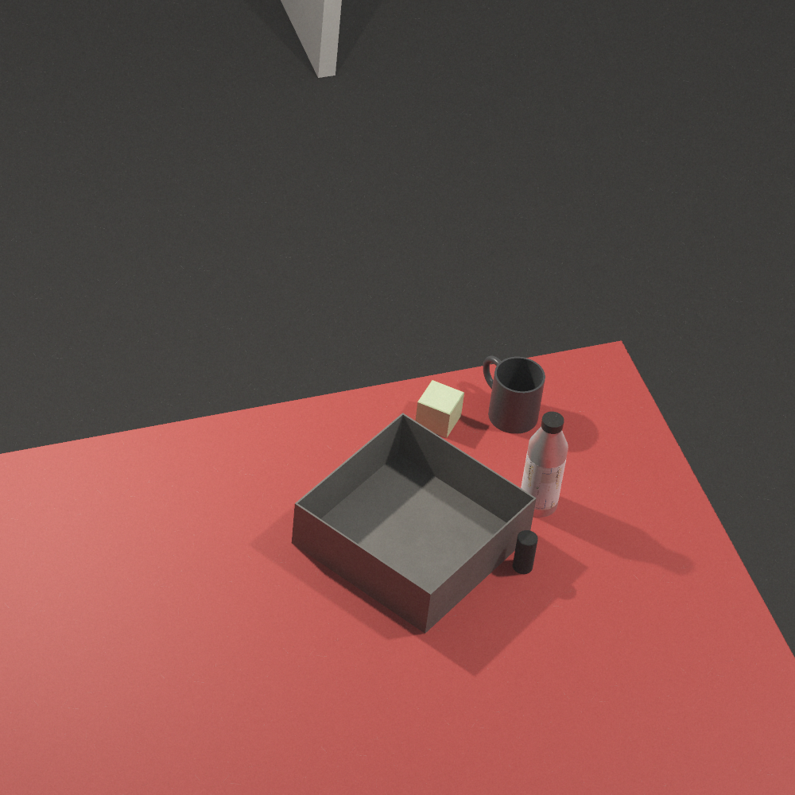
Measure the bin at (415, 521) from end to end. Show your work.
Actual span ≈ 25.4 cm
Edges: (337, 468), (491, 573)
Span in the image = √((491 − 337)² + (573 − 468)²) = 186 px
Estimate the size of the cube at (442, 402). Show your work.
Actual span ≈ 6.8 cm
Edges: (427, 428), (452, 388)
Span in the image = √((452 − 427)² + (428 − 388)²) = 47 px
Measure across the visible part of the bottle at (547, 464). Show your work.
Actual span ≈ 5.3 cm
Edges: (525, 460), (563, 467)
Span in the image = √((563 − 525)² + (467 − 460)²) = 39 px
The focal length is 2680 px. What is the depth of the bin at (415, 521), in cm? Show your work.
Distance = focal length × actual span ÷ span in the image = 2680 × 25.4 ÷ 186 = 366.0 cm
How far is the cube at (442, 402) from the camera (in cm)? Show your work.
Distance = focal length × actual span ÷ span in the image = 2680 × 6.8 ÷ 47 = 387.7 cm
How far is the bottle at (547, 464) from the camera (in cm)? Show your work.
Distance = focal length × actual span ÷ span in the image = 2680 × 5.3 ÷ 39 = 364.2 cm
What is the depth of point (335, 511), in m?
3.688
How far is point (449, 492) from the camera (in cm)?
373.0
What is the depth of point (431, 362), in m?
4.965
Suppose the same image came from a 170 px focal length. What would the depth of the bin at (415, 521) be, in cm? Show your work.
Distance = focal length × actual span ÷ span in the image = 170 × 25.4 ÷ 186 = 23.2 cm
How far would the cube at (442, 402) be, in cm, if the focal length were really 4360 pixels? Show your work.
Distance = focal length × actual span ÷ span in the image = 4360 × 6.8 ÷ 47 = 630.8 cm
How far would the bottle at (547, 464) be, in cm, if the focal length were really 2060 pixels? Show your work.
Distance = focal length × actual span ÷ span in the image = 2060 × 5.3 ÷ 39 = 279.9 cm
